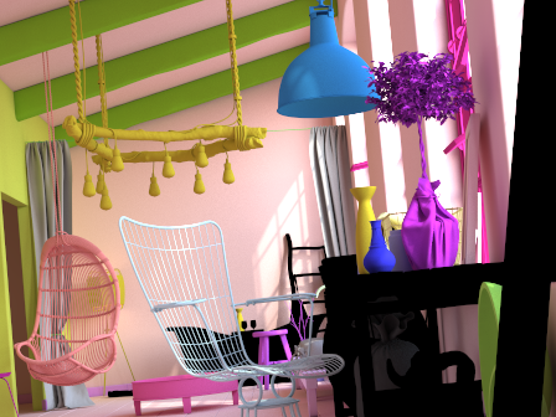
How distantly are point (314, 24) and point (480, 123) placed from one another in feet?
3.51

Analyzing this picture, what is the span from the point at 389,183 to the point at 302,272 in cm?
490

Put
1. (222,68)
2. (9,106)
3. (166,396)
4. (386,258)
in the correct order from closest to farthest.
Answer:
(386,258) → (166,396) → (9,106) → (222,68)

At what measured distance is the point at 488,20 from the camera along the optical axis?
15.1 feet

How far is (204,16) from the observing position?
11216mm

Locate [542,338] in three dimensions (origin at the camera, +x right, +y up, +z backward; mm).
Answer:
(575, -282, -2340)

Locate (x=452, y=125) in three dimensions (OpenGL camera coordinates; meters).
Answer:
(1.04, 0.50, -6.55)

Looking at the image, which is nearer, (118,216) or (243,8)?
(243,8)

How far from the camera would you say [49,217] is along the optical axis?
1171 cm

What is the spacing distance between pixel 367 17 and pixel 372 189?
15.0 feet

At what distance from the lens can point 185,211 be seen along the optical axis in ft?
44.9

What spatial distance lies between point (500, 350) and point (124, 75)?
8.85m

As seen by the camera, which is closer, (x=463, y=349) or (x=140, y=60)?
(x=463, y=349)

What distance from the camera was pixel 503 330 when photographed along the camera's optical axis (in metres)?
3.22

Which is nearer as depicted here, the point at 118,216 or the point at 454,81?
the point at 454,81

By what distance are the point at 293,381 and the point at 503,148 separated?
64.6 inches

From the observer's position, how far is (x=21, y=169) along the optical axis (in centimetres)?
1160

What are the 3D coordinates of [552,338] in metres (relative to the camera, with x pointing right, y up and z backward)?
(1.00, -0.47, -3.92)

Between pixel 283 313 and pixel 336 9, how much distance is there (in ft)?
12.8

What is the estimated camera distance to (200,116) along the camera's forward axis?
543 inches

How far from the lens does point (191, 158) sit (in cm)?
972

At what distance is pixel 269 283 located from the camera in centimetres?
1359

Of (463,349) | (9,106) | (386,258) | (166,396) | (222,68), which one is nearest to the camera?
(386,258)
